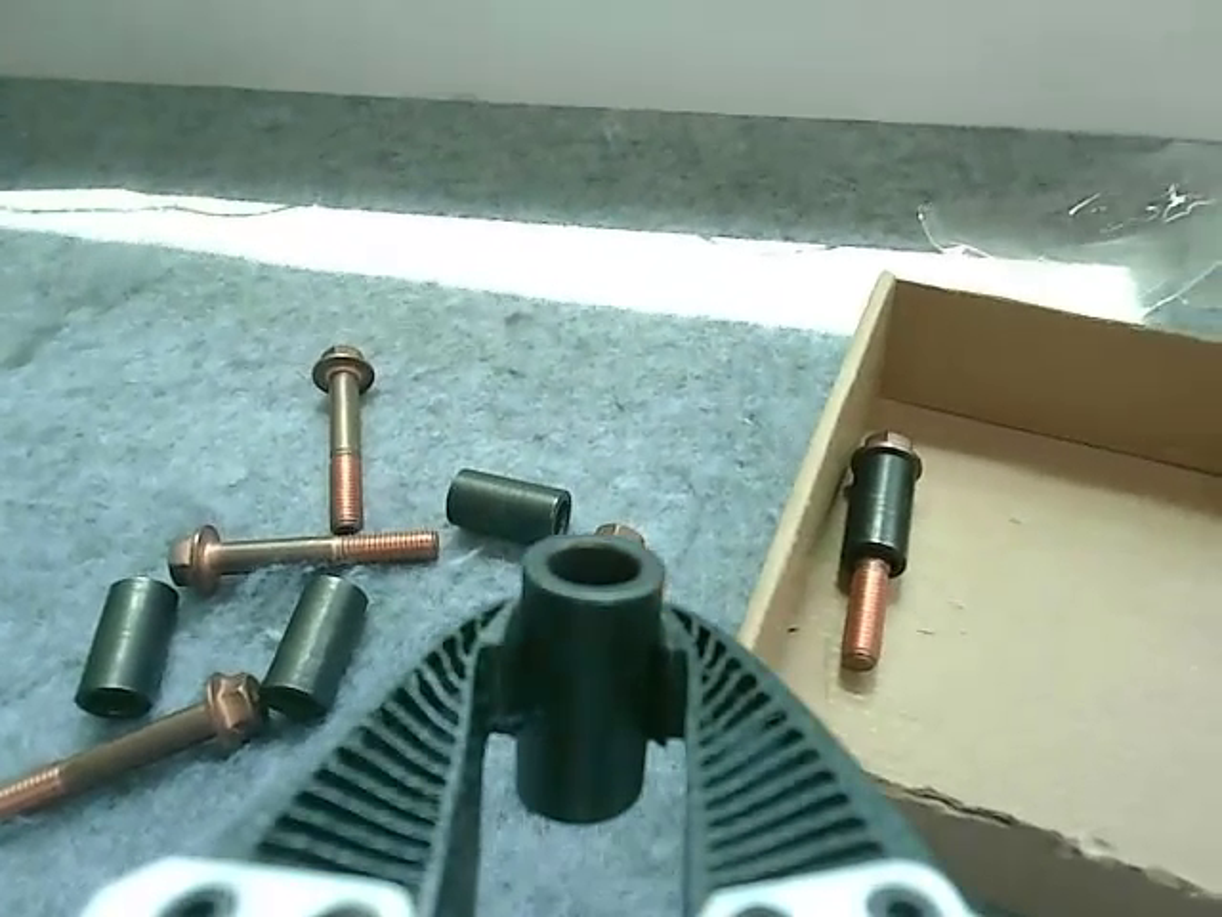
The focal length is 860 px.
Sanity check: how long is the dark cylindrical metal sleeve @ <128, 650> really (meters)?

about 0.037 meters

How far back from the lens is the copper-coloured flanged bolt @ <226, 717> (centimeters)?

about 21.6 centimeters

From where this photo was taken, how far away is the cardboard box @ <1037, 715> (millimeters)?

about 219 millimeters

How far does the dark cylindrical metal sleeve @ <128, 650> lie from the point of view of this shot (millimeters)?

about 229 millimeters

